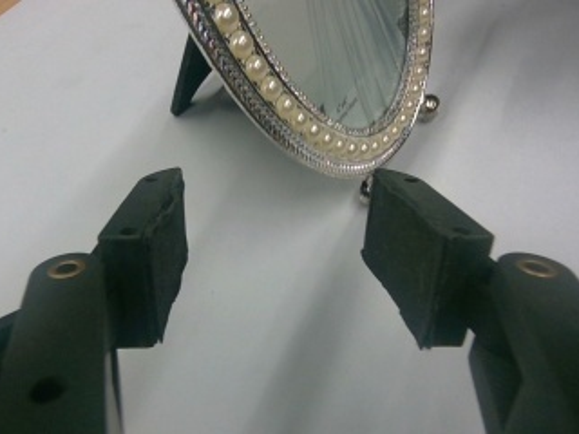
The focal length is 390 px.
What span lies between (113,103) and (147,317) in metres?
0.203

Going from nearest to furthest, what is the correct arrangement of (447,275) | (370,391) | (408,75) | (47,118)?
(447,275)
(370,391)
(408,75)
(47,118)

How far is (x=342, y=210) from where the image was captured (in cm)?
18.0

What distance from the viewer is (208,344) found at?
15.1cm

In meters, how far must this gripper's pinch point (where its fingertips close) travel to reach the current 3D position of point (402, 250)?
0.037

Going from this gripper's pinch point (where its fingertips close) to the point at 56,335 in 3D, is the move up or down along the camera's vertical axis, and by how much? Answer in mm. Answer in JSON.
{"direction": "down", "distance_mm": 23}

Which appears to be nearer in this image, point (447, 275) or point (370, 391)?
point (447, 275)

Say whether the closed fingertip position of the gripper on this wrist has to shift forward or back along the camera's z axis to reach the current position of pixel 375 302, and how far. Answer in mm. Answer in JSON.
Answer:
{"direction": "forward", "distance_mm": 47}

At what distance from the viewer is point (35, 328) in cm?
5.7

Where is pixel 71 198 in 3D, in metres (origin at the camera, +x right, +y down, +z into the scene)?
(-0.115, -0.010, 0.197)

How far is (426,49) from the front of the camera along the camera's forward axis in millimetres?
179

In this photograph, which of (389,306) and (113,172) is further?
(113,172)

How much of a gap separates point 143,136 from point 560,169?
0.205 metres

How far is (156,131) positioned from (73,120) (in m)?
0.061

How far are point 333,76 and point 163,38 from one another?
0.190m

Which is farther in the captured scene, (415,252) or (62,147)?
(62,147)

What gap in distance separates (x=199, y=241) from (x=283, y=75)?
8.5cm

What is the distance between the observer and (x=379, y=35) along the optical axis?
162 mm

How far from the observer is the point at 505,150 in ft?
0.622

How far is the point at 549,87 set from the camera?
0.685 ft

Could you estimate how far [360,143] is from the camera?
0.155 meters

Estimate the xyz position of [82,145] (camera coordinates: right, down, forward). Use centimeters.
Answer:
(-12.1, -4.2, 21.9)

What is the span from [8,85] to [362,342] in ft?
0.962

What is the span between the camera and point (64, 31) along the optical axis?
30.3 centimetres

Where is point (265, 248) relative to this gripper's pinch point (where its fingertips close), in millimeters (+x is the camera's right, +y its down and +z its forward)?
(-5, 18, 65)

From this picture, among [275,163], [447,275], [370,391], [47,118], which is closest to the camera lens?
[447,275]

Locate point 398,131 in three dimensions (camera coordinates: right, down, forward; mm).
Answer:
(46, -37, 172)
